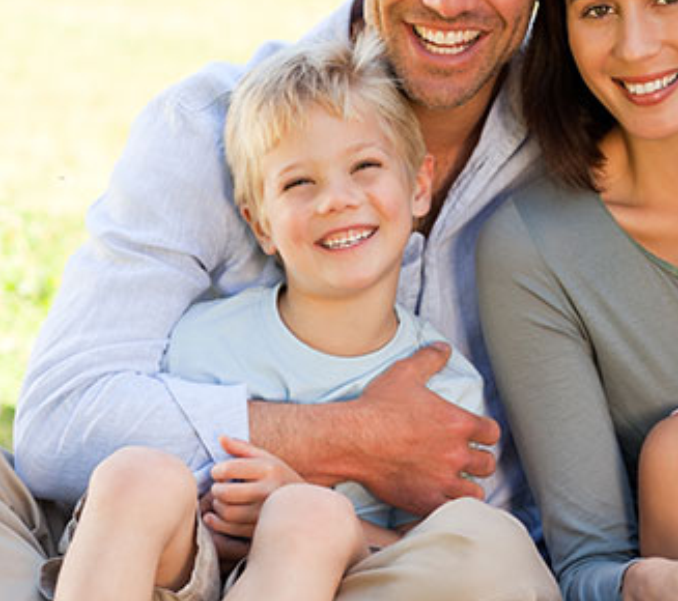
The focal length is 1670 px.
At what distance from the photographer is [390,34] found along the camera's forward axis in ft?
11.1

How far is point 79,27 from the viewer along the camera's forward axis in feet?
46.6

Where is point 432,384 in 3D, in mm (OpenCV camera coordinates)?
(177, 159, 3156)

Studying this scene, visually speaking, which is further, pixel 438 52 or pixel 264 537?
pixel 438 52

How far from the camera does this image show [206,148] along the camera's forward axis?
3.23 metres

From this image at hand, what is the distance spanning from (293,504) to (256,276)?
0.70 m

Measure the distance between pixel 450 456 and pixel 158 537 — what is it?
650 millimetres

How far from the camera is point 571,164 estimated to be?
128 inches

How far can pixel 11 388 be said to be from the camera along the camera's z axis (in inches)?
214

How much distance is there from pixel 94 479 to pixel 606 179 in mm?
1224

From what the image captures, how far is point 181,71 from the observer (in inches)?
491

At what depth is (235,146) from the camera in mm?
3162

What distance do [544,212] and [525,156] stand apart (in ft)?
0.54

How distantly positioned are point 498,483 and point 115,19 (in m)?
12.1

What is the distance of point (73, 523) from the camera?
2.85m

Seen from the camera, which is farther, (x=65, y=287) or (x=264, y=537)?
(x=65, y=287)

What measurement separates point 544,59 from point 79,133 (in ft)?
21.8

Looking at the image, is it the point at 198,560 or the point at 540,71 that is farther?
the point at 540,71

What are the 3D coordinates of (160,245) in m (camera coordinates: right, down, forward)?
(-0.33, -0.10, 3.16)

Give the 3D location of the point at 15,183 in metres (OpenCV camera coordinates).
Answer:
(-1.52, -0.55, 7.95)

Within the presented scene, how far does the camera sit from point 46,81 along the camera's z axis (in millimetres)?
11427
